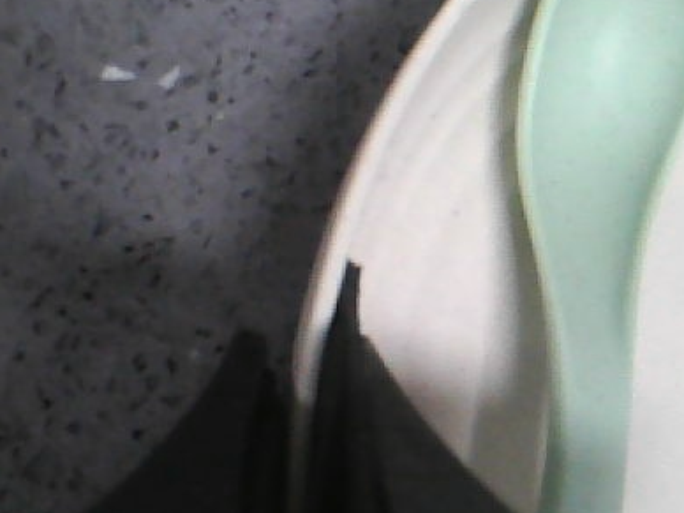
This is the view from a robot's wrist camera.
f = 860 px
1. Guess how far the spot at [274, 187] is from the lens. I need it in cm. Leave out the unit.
14.5
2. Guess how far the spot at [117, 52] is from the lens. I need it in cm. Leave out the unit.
13.3
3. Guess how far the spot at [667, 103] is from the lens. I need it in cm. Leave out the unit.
16.6
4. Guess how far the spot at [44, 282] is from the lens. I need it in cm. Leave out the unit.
12.8
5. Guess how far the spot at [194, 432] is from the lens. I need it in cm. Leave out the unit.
9.2
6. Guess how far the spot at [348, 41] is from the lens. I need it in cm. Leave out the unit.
15.1
